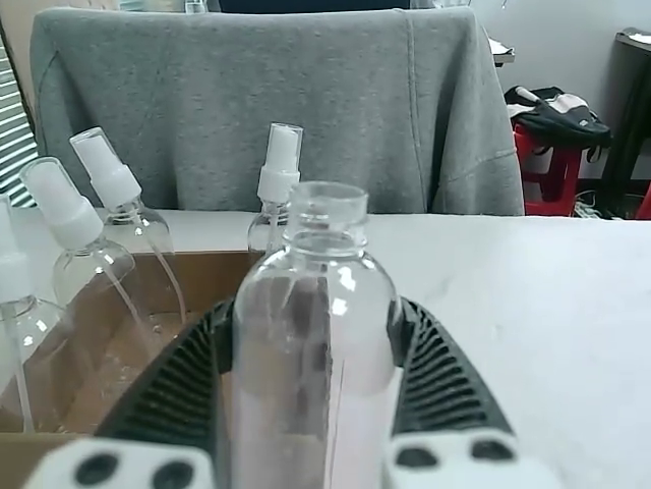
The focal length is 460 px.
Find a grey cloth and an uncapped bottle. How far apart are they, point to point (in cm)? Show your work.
Grey cloth: pixel (306, 102), depth ≈ 47.2 cm
Uncapped bottle: pixel (316, 337), depth ≈ 11.7 cm
Difference across the image ≈ 17.1 cm
Depth difference = 47.2 - 11.7 = 35.5 cm
Total distance = sqrt(difference across the image^2 + depth difference^2) = sqrt(17.1^2 + 35.5^2) = 39.4 cm
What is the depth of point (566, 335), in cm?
33.5
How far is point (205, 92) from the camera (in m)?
0.479
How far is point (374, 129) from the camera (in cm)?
48.2
